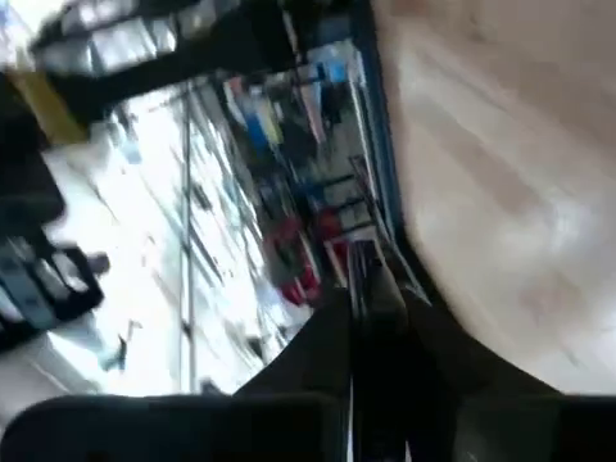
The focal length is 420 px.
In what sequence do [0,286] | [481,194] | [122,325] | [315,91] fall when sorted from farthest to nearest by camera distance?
1. [122,325]
2. [315,91]
3. [481,194]
4. [0,286]

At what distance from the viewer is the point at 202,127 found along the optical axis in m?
4.855

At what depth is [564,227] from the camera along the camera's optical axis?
253mm

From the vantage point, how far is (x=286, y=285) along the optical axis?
16.544ft

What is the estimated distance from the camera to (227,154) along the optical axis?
491.0 cm

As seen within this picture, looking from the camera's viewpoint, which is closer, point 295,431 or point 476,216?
point 295,431

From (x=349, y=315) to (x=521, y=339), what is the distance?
1.161 ft

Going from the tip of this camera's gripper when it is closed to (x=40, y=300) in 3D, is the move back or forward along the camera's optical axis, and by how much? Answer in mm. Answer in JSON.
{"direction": "forward", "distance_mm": 93}

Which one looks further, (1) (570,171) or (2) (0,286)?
(1) (570,171)

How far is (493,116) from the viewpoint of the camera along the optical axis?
294 millimetres

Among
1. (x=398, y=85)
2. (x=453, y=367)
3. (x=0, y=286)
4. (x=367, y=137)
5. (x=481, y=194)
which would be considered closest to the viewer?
(x=453, y=367)

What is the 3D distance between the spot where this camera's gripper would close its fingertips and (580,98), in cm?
17.8

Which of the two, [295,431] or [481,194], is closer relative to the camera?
[295,431]

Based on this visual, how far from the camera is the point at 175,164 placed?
4.789 meters

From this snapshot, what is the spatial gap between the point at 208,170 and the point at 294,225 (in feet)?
3.863

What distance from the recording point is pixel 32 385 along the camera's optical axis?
2.982m

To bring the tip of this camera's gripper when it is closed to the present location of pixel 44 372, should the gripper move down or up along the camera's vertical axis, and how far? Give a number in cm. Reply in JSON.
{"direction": "down", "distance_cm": 99.4}

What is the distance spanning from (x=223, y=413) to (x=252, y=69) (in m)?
0.486

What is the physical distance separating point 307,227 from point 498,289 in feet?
15.230

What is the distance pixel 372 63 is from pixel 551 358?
0.386 m

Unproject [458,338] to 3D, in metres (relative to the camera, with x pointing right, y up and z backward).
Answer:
(0.027, -0.019, -0.074)

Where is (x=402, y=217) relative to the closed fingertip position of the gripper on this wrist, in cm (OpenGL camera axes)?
(14.1, 4.2, -57.8)

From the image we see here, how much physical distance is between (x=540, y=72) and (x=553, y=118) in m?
0.027

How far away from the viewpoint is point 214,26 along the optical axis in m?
0.461

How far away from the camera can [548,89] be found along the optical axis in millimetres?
225

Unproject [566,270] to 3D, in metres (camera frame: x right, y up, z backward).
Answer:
(0.173, -0.026, -0.265)

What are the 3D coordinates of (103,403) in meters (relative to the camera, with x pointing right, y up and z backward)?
(-0.017, -0.015, -0.036)
